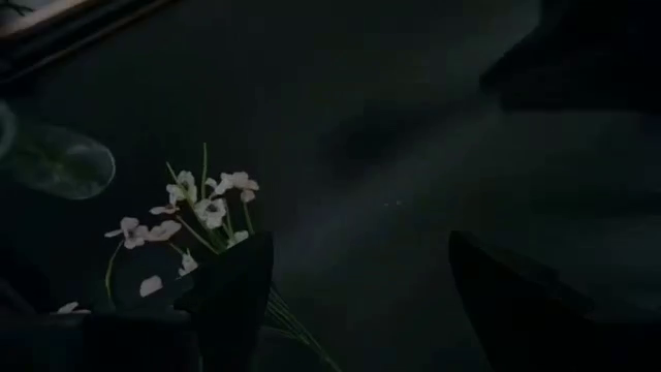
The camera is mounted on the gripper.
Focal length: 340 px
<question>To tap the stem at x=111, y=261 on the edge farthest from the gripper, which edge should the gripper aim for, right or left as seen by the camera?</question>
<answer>Left.</answer>
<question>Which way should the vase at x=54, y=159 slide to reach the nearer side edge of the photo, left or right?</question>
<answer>Left.</answer>
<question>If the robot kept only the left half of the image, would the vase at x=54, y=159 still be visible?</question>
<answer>Yes.</answer>
